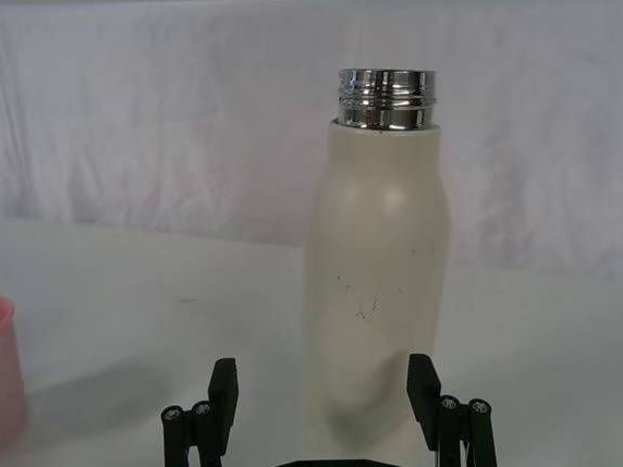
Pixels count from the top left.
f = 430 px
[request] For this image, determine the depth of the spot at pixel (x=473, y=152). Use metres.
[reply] 0.542 metres
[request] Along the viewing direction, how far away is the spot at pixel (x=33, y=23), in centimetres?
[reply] 60.9 centimetres
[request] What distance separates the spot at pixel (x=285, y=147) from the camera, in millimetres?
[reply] 586 millimetres
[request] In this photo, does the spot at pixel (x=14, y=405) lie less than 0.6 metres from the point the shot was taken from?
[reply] yes
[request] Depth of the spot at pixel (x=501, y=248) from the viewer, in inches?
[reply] 22.6 inches
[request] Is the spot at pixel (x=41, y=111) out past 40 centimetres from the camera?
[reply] yes
